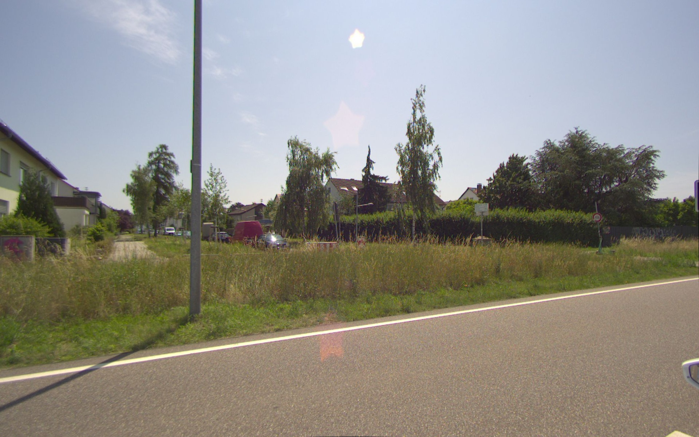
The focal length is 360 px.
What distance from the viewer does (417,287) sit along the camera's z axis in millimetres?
8029

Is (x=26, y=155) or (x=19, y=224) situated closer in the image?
(x=19, y=224)

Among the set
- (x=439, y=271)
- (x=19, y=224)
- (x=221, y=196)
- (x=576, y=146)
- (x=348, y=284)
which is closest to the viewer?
(x=348, y=284)

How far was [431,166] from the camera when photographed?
86.1ft

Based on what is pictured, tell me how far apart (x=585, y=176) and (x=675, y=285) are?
107ft

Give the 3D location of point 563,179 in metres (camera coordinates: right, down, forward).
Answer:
(22.52, -4.27, 38.21)

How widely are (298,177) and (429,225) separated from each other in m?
16.0

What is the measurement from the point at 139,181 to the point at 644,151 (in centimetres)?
6067

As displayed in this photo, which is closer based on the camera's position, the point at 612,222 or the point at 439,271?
the point at 439,271

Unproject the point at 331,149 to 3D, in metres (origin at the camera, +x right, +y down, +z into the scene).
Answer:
(-2.47, -8.03, 42.08)

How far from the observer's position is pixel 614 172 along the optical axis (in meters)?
39.3

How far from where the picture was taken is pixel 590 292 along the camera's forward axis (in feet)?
26.5

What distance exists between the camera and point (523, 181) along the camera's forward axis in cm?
4043

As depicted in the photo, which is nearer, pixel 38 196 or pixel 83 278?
pixel 83 278

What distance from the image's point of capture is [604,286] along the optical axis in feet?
29.4

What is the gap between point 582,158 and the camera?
1479 inches

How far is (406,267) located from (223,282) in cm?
403

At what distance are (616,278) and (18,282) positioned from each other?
13.7 m

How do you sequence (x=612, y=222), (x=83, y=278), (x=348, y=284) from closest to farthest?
(x=83, y=278) < (x=348, y=284) < (x=612, y=222)

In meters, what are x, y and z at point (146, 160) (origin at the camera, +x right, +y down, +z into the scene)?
(-34.55, -9.74, 60.33)

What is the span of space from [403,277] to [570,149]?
38.9 m

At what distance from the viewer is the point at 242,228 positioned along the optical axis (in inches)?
1149

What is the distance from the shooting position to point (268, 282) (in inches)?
276
